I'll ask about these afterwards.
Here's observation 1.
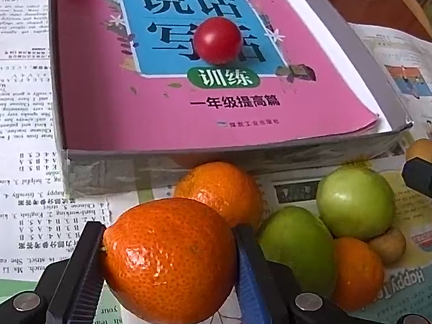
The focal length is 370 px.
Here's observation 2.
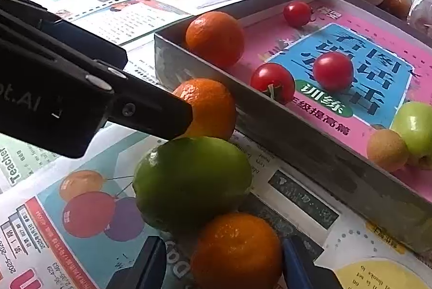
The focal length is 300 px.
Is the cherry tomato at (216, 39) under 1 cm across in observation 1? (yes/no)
No.

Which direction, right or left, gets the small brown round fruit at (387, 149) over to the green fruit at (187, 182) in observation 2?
left

